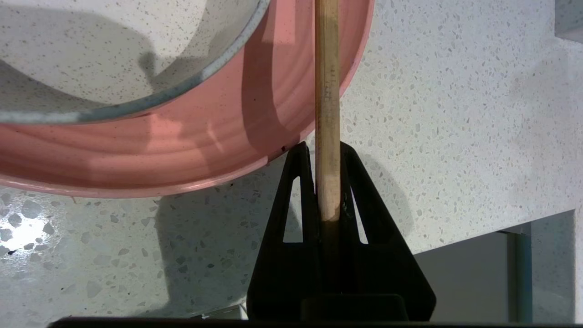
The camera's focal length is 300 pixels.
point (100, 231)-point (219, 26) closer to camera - point (100, 231)
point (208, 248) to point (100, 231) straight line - 44mm
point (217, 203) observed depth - 138mm
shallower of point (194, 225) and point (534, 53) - point (194, 225)
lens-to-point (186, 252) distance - 131mm
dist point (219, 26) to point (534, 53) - 283mm
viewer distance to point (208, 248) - 135mm
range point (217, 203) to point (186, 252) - 25mm
